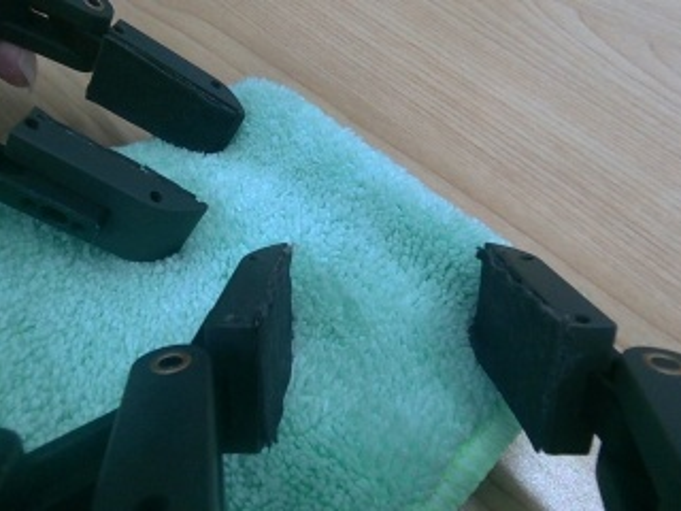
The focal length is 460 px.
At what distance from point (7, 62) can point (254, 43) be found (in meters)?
0.089

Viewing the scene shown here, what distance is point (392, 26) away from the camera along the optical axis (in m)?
0.185

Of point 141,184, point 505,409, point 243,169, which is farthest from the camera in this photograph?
point 243,169

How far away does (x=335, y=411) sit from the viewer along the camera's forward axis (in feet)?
0.272

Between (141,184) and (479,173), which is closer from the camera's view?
(141,184)

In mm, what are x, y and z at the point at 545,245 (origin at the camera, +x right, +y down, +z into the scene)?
(57, -3, 127)

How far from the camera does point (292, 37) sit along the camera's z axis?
18.6 cm

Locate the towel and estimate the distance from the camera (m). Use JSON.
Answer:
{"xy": [1, 320], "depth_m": 0.094}

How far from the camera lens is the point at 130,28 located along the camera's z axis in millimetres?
127

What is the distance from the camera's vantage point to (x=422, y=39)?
0.179 m

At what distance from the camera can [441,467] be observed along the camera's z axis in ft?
0.255

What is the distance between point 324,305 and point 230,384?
31mm

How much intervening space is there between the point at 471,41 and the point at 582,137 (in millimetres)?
60

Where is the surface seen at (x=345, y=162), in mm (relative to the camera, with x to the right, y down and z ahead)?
(1, -24, 118)

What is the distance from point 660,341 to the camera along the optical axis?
0.111m

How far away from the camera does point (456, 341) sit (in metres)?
0.090

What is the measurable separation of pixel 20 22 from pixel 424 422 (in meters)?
0.137

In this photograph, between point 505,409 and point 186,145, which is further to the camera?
point 186,145
